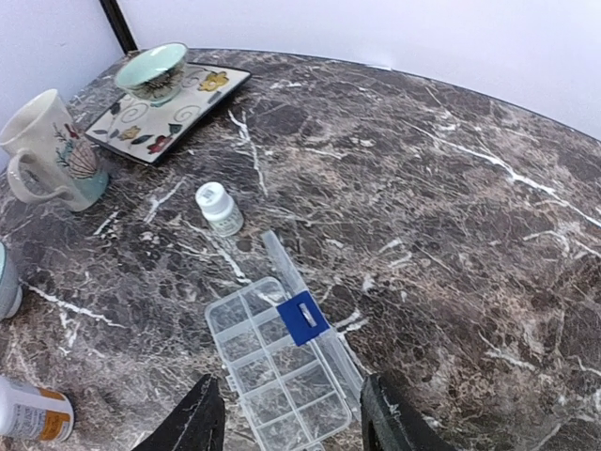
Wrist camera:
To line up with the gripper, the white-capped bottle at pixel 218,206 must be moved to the right in this image.
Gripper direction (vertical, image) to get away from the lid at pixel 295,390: up.
